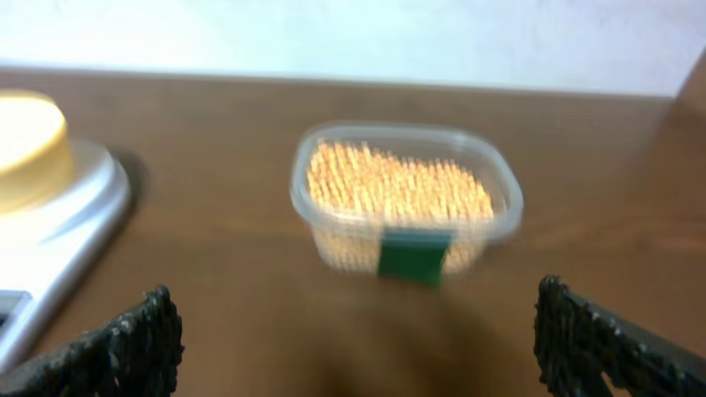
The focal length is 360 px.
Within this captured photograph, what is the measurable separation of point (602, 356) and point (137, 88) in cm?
60.8

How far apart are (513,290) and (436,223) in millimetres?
100

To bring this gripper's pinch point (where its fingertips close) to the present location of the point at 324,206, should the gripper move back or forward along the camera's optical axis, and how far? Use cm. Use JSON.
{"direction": "forward", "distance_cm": 13.0}

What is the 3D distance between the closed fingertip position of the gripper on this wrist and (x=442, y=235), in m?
0.140

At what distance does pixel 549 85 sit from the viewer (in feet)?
1.950

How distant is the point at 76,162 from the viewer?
30.1 centimetres

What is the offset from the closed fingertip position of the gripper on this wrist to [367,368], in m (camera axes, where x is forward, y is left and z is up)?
(0.125, -0.011, -0.071)

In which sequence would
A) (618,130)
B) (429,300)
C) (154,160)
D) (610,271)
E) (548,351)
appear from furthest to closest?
1. (618,130)
2. (154,160)
3. (610,271)
4. (429,300)
5. (548,351)

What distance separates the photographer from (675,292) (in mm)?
271

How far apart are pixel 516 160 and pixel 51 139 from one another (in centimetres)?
43.2

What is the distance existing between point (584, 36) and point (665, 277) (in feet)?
1.383

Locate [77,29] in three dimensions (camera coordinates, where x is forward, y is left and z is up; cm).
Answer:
(51.9, 39.8, 24.6)

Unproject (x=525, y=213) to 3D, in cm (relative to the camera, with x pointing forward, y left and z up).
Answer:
(33.6, -16.6, -1.6)

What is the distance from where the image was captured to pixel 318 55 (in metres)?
0.553

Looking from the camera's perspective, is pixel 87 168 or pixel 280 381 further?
pixel 87 168

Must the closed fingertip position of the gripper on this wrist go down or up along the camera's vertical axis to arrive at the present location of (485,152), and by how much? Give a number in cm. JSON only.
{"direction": "up", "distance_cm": 7.0}

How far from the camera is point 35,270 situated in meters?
0.239

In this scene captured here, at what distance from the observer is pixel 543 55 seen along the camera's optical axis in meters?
0.562

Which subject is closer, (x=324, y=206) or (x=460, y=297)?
(x=324, y=206)

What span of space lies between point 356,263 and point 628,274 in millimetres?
218

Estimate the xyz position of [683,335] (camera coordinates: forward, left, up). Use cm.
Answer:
(24.3, -22.8, -9.5)

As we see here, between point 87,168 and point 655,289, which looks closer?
point 655,289

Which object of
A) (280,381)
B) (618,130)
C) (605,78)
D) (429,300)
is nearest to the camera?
(280,381)

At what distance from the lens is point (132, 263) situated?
0.275 metres

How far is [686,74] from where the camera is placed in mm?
587

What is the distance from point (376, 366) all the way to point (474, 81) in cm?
50.6

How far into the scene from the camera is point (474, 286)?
0.270 metres
